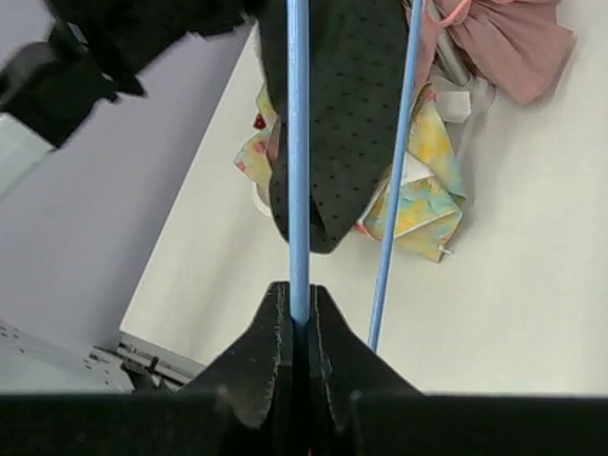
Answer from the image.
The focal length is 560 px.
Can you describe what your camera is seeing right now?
I'm looking at a pale, mostly bare surface with a pile of cloth items near the top, including dark spotted fabric, a dusty pink piece and a colourful patterned one. Two light blue rods or cords run through the view, and dark gripper parts are at the bottom. On the left there is a grey area, with a blurry black and white object at the edge.
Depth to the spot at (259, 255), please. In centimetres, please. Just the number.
82.8
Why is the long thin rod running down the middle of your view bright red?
It isn't red; the long thin rod down the middle is light blue.
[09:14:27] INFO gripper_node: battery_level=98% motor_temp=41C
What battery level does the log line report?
The log line reports a battery level of 98%.
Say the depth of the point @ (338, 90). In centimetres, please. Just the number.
56.2
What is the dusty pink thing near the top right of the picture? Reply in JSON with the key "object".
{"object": "crumpled piece of fabric"}
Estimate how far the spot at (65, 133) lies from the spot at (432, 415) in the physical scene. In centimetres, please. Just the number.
46.9
